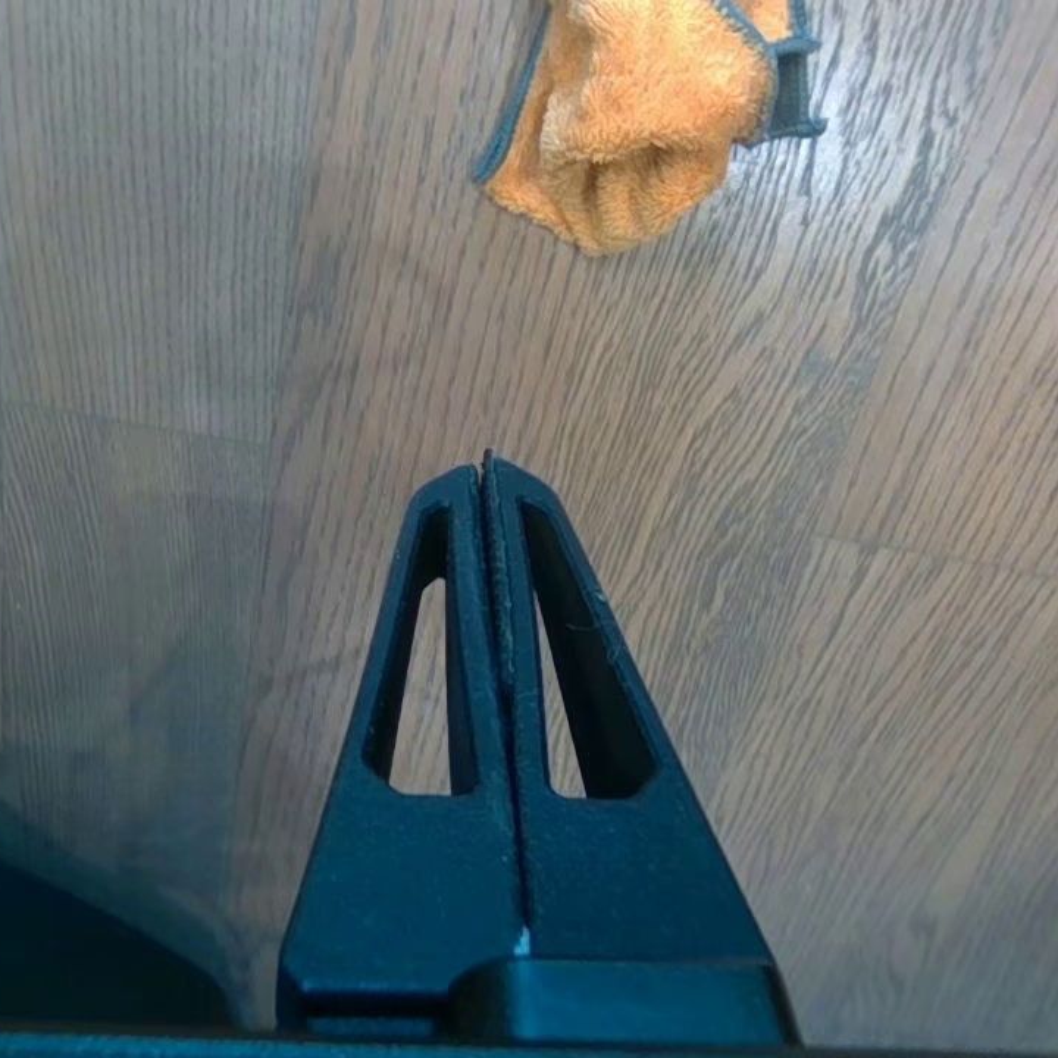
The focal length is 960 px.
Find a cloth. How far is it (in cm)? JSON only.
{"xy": [659, 78], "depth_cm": 26.2}
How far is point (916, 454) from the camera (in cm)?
40.5
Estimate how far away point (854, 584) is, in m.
0.433
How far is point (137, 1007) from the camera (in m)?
0.475
